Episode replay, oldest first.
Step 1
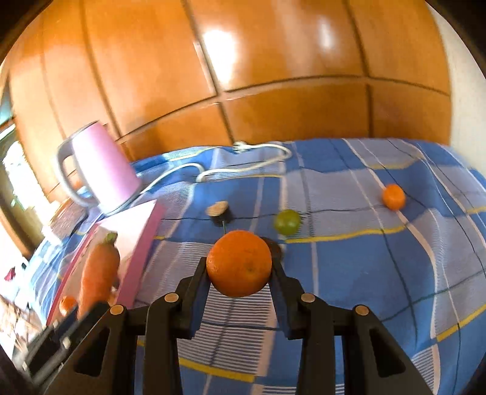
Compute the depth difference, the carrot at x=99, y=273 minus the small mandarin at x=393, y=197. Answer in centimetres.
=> -7.3
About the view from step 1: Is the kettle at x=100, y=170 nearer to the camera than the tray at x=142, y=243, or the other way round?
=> tray
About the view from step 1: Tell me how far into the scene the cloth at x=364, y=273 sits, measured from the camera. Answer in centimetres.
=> 14.9
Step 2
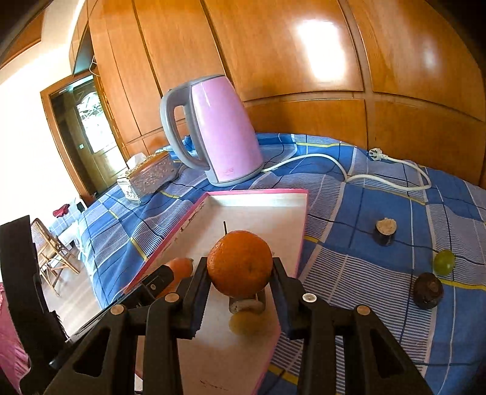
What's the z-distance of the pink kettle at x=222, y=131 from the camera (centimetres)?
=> 34.8
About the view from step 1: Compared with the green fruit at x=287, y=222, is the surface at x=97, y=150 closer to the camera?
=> No
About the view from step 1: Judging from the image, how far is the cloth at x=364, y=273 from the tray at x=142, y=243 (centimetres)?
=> 28.2
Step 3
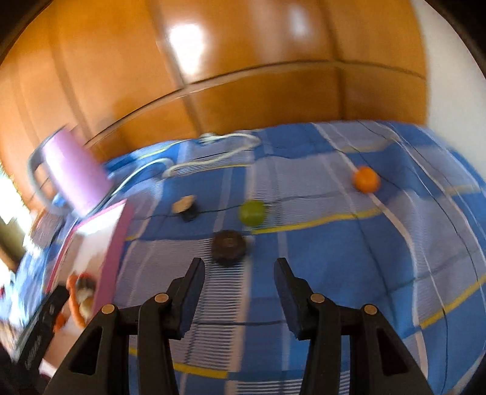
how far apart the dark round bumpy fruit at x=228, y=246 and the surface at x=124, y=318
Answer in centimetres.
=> 13.1
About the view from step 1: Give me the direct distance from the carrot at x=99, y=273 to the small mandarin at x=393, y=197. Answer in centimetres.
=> 33.7
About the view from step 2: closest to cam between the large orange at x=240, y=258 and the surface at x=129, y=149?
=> large orange at x=240, y=258
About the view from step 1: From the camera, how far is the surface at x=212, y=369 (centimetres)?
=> 11.6
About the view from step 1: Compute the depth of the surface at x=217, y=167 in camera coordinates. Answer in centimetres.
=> 43.0
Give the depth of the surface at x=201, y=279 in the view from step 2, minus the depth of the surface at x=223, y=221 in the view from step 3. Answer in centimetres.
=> -14.9
